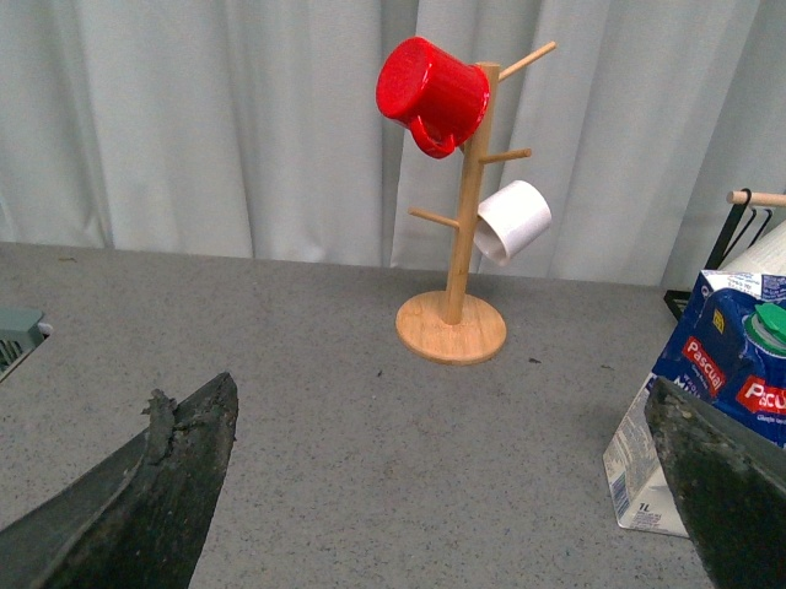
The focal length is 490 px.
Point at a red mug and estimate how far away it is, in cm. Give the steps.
Pixel: (430, 91)
Opposite edges: (390, 54), (475, 130)
Size in pixels = √((475 - 390)² + (130 - 54)²) = 114 px
True size ≈ 9.3 cm
Distance = focal length · true size / size in pixels = 490 · 9.3 / 114 = 40.0 cm
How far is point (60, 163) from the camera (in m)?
0.64
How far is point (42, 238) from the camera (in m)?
0.70
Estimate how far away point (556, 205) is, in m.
0.64
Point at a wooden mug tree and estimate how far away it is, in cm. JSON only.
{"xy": [446, 325], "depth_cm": 57.0}
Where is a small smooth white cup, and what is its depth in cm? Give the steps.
Pixel: (513, 215)
Opposite edges: (477, 247), (540, 193)
Size in pixels = √((540 - 477)² + (247 - 193)²) = 83 px
True size ≈ 9.2 cm
Distance = focal length · true size / size in pixels = 490 · 9.2 / 83 = 54.3 cm
